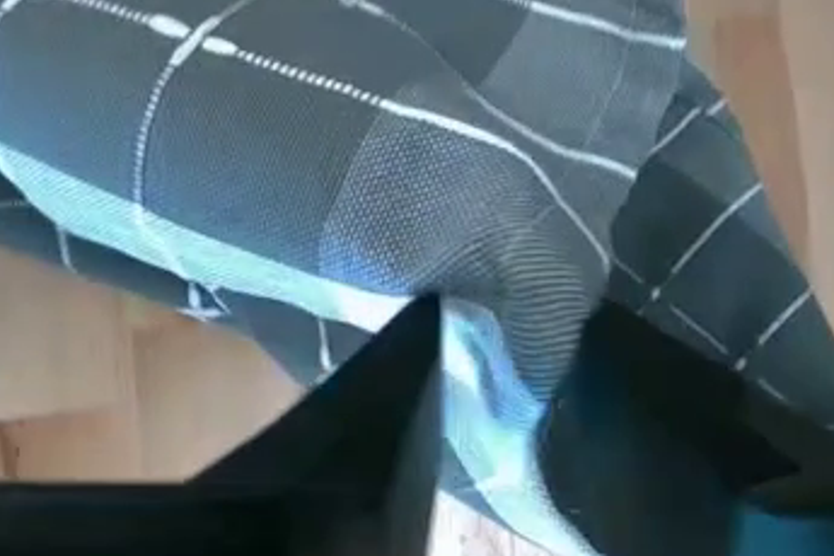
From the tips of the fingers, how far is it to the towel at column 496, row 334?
7 millimetres
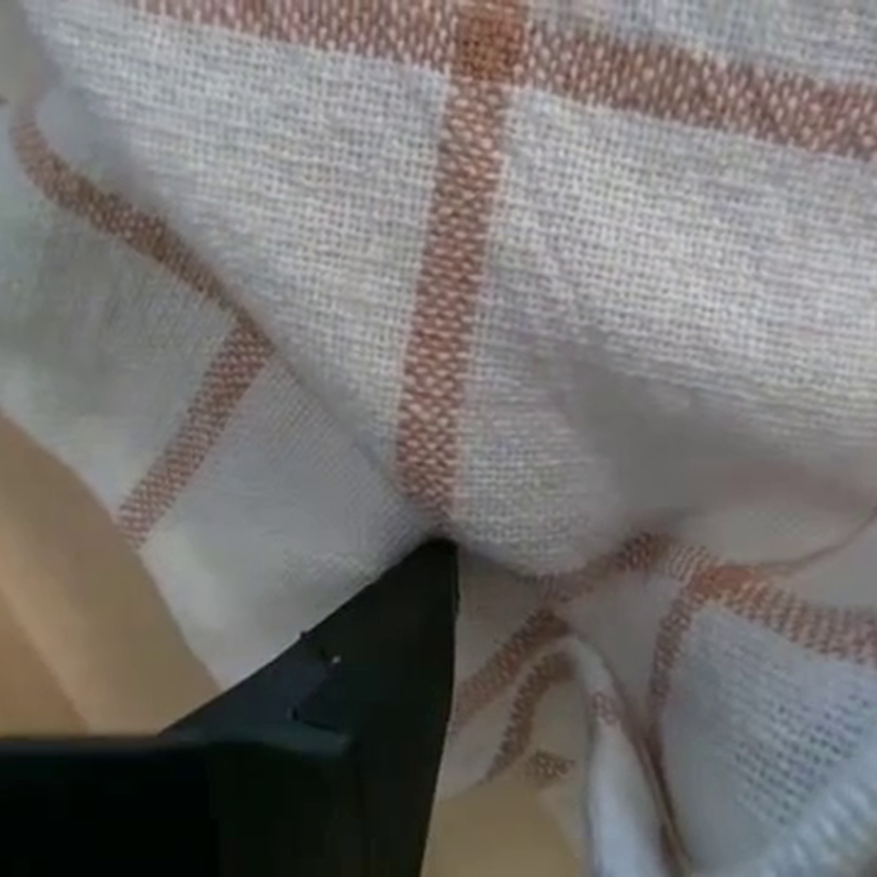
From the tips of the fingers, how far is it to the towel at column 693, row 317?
39 millimetres
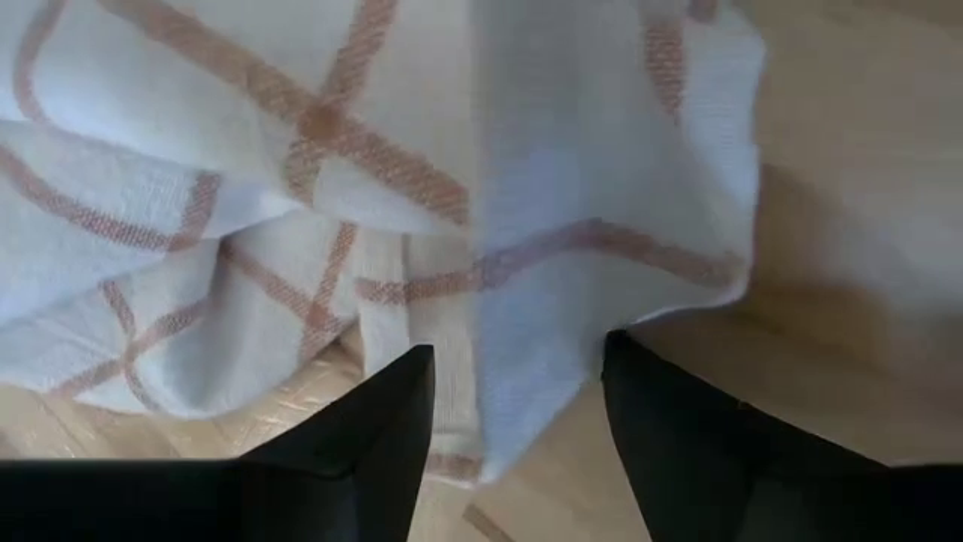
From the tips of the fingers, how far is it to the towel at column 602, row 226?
35 millimetres
